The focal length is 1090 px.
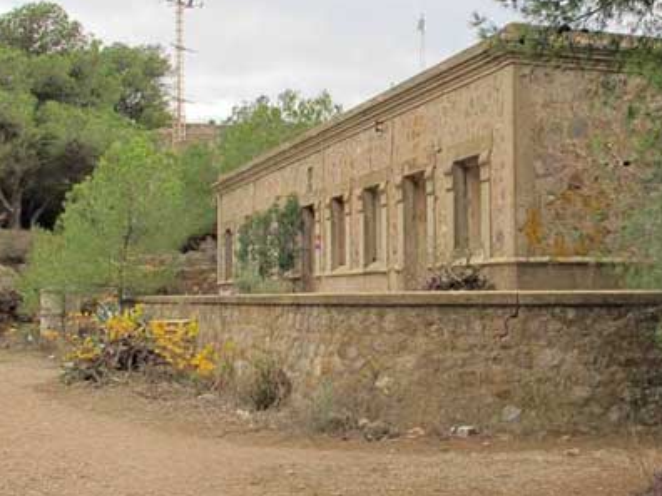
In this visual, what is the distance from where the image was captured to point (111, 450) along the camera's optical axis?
1006cm

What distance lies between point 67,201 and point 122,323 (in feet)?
39.9

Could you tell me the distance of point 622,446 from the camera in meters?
9.68

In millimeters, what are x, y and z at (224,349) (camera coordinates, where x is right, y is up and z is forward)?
(-1522, -1477, 15997)

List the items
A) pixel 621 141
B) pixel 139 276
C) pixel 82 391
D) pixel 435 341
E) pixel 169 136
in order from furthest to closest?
pixel 169 136 → pixel 139 276 → pixel 82 391 → pixel 621 141 → pixel 435 341

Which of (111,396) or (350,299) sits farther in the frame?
(111,396)

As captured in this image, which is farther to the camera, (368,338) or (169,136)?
(169,136)

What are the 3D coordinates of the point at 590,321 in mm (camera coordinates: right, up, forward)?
(2568, -728, 10603)

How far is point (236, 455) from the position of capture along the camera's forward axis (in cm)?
969

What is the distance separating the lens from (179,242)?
32.0 meters

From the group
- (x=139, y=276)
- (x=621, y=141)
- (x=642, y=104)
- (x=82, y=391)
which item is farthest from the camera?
(x=139, y=276)

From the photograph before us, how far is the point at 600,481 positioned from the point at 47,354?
79.1 feet

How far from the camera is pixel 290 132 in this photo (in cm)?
3569

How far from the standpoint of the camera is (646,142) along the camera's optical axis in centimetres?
725

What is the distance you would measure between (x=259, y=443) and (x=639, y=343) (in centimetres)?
386

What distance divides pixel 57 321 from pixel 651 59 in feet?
86.3

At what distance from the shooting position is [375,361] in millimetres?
11380

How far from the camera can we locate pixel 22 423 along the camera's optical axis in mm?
12320

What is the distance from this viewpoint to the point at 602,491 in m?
7.36

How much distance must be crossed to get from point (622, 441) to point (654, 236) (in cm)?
232

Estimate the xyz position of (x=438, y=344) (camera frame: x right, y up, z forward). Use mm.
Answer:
(1085, -974, 10901)

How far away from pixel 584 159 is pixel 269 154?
40.5 ft

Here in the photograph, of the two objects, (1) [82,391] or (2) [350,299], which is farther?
(1) [82,391]
